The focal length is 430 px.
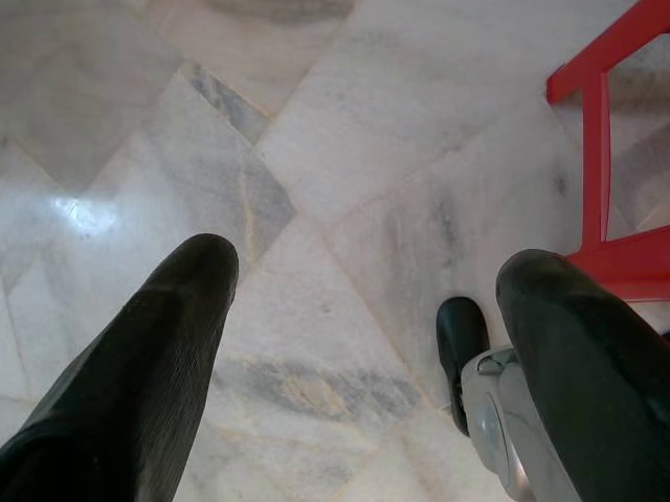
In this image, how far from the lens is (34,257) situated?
732mm

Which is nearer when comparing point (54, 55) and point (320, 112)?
point (320, 112)

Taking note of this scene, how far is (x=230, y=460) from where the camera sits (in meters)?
0.651

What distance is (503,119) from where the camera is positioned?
62.9cm

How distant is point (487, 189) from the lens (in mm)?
624

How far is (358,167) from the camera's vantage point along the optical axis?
65.1cm

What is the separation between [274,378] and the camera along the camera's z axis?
64.4 centimetres

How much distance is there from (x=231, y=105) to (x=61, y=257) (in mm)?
393

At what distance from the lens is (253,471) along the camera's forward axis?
0.645 meters

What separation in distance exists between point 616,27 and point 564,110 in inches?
6.09

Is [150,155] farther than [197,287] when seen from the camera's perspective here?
Yes

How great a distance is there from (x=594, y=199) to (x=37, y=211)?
87.1 cm

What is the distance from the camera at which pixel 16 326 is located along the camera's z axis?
727 millimetres

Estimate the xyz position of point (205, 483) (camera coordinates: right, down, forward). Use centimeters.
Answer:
(-20.6, 36.0, 65.5)

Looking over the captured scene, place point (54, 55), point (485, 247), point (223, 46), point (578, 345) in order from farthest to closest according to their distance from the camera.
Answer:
point (54, 55), point (223, 46), point (485, 247), point (578, 345)

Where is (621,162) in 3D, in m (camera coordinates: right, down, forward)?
(0.401, -0.127, 0.595)

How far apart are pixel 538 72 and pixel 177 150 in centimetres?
57.9

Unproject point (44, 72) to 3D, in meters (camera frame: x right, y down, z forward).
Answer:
(-0.572, -0.350, 0.819)

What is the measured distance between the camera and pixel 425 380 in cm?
61.6

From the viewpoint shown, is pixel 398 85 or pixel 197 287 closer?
pixel 197 287

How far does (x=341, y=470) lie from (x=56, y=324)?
529 mm

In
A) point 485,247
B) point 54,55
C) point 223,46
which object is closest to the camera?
point 485,247
